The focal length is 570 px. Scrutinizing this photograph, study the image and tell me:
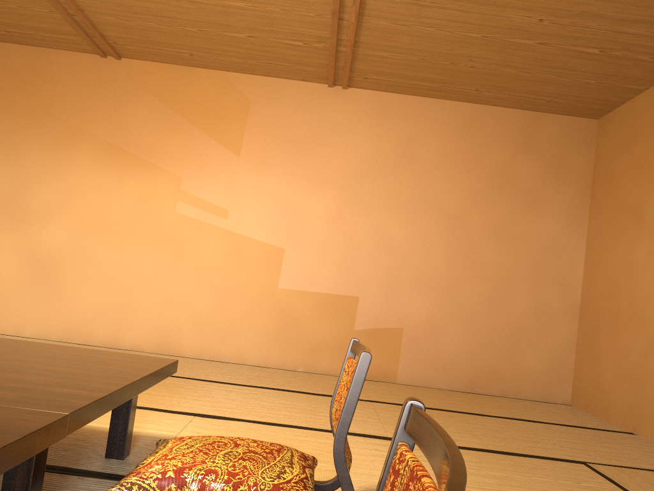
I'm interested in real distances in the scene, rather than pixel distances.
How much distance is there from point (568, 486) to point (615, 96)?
3253mm

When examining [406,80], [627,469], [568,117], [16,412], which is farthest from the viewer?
[568,117]

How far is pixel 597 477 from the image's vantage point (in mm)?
2627

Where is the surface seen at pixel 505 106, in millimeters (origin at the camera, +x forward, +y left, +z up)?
(4959, -1563, 1316)

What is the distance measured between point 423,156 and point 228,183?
1707mm

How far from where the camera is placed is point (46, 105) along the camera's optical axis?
4.92 metres

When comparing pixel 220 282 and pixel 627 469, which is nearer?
pixel 627 469

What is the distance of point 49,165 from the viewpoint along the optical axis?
4.89m

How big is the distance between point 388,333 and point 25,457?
12.9 ft

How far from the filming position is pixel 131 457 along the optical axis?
82.4 inches

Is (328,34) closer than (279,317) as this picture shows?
Yes

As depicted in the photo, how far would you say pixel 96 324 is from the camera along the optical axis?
481cm

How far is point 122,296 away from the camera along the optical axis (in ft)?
15.8

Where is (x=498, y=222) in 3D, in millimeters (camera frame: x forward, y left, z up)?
(4927, -1492, 296)

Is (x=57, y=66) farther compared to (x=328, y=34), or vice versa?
(x=57, y=66)

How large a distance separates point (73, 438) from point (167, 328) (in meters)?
2.61

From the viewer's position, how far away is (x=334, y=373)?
4824 millimetres

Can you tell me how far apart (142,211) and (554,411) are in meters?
3.75

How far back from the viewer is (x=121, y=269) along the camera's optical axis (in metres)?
4.84

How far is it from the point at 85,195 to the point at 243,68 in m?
1.75

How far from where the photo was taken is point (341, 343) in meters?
4.84

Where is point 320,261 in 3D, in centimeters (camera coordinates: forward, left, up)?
(488, 6, -4)

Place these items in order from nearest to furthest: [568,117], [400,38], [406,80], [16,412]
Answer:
[16,412], [400,38], [406,80], [568,117]
